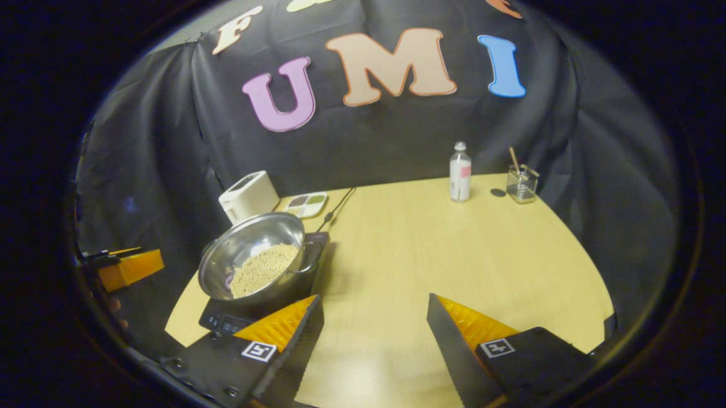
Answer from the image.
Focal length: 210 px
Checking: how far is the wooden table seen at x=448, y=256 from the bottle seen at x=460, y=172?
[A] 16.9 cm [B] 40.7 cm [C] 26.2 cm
C
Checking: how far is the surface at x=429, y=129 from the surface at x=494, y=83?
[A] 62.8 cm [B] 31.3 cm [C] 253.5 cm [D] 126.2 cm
B
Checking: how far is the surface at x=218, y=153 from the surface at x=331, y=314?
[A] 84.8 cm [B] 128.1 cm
A
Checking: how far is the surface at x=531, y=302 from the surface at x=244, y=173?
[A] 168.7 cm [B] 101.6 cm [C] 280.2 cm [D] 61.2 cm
B
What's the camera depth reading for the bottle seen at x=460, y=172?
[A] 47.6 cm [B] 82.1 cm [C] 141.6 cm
A
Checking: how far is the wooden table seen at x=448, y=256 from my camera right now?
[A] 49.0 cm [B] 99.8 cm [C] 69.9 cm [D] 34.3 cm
D
